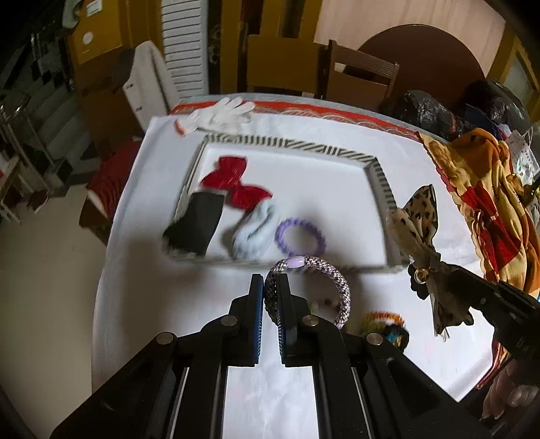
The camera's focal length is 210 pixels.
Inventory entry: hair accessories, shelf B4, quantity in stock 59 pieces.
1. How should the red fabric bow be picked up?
Gently, by its central knot
2. Quick one: depth of the spot at pixel (256, 200) (cm)?
29.6 cm
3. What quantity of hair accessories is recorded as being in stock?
59 pieces
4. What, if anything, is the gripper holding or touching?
The gripper is holding a thin, patterned loop at its tips.
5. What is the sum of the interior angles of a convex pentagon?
The interior angles of a convex pentagon sum to 540 degrees.
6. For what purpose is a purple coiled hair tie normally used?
Tying back hair
